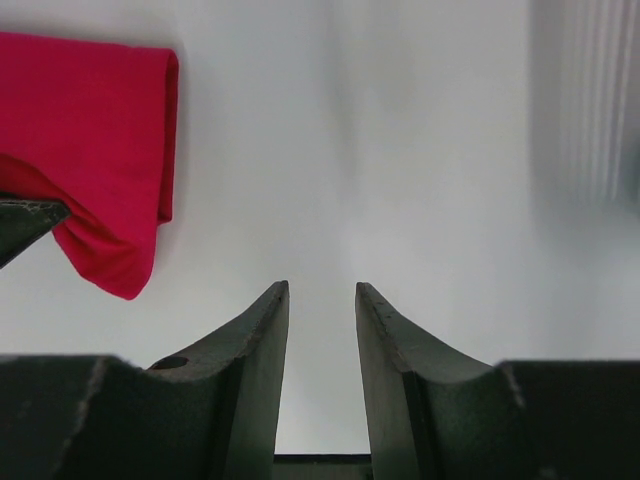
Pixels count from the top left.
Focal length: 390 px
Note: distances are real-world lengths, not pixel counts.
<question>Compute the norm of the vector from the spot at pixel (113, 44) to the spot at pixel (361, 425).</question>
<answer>325 mm</answer>
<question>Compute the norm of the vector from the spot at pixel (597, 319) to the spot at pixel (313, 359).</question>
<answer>200 mm</answer>
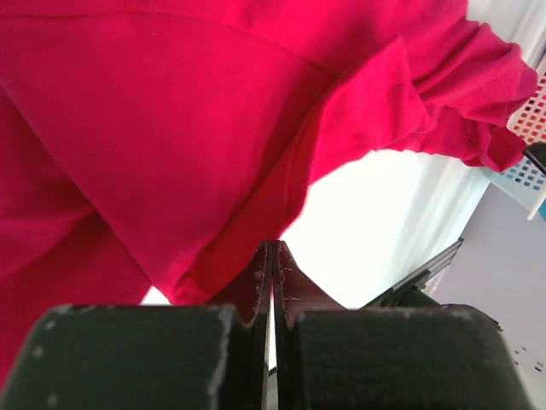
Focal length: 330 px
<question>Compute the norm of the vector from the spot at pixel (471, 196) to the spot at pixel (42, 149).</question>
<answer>723 mm</answer>
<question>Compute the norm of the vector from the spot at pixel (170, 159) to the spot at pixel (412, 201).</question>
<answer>356 mm</answer>
